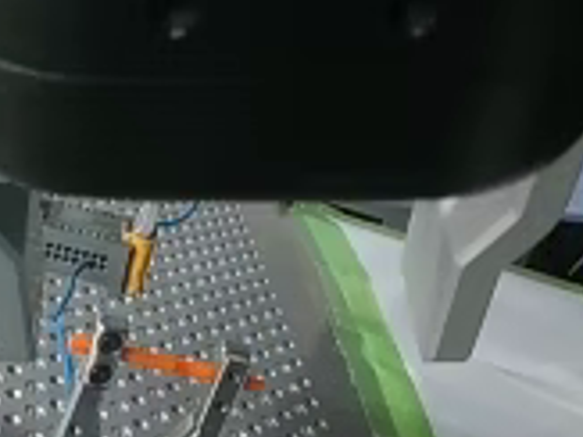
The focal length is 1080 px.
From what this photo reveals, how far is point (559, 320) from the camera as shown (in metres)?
0.882

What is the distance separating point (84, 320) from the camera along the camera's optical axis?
549mm

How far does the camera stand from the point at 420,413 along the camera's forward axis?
0.610 metres

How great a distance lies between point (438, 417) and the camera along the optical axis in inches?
24.42

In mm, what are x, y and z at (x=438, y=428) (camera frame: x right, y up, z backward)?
(80, -115, -607)

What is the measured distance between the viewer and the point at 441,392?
653mm

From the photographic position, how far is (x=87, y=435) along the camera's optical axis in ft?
0.679

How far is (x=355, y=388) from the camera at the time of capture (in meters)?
0.605

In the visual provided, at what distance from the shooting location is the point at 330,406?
57.5 centimetres

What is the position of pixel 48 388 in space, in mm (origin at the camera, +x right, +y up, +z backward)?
(-109, -77, -478)

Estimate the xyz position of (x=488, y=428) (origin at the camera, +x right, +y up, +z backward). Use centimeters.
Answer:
(11.2, -12.1, -64.1)

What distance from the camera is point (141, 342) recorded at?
554mm
